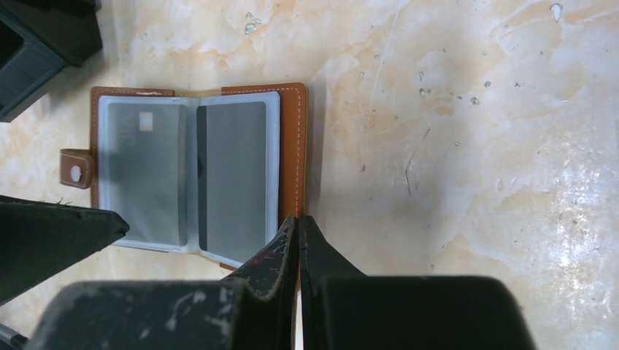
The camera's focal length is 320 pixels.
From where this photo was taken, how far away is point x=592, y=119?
111 millimetres
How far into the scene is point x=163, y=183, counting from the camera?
189 millimetres
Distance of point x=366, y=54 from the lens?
147 millimetres
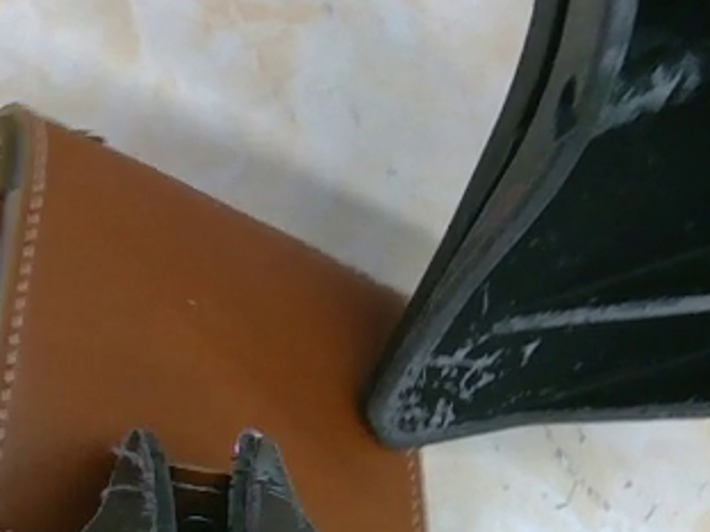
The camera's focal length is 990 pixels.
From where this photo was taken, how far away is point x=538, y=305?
177 millimetres
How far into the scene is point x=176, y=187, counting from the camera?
177 millimetres
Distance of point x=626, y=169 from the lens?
162 millimetres
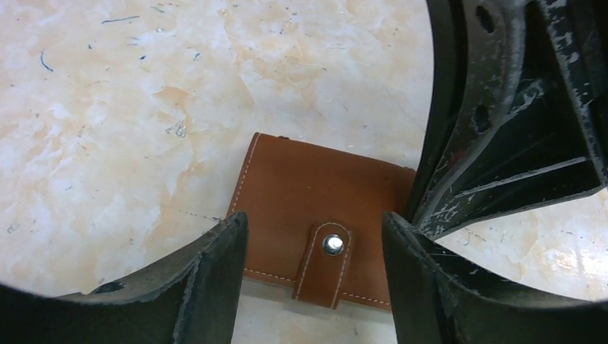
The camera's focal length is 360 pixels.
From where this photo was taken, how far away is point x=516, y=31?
82 millimetres
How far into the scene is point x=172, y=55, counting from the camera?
236 millimetres
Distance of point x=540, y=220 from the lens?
202 millimetres
